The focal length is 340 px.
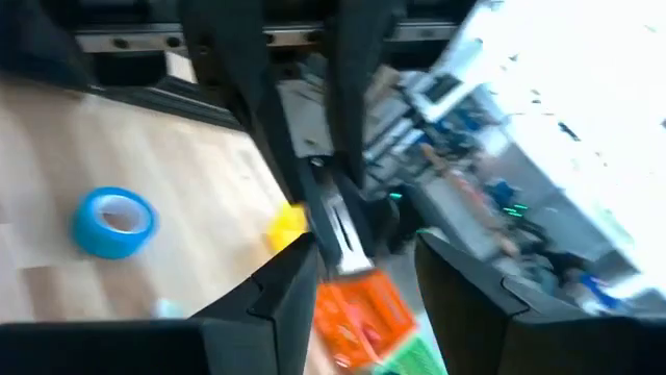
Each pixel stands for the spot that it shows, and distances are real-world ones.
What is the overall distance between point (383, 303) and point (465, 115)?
310.3 centimetres

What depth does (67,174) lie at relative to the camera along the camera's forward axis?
302mm

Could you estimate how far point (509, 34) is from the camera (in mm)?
3301

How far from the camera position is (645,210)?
290.1 centimetres

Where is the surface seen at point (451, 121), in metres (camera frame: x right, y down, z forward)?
(1.078, -0.643, 3.288)

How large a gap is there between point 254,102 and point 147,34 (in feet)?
0.194

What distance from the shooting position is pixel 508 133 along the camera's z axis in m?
3.286

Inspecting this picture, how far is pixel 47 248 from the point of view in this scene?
251 millimetres

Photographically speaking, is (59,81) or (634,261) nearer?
(59,81)

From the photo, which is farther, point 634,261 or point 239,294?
point 634,261

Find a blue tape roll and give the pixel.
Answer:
(114,221)

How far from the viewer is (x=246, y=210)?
1.533ft

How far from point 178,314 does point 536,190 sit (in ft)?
11.292

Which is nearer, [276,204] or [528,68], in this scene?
[276,204]

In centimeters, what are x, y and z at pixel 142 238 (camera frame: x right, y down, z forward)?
(-17.3, 4.4, 29.1)

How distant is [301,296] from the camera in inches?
3.07

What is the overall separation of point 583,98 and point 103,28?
379.2 cm

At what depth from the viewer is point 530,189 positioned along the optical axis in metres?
3.125
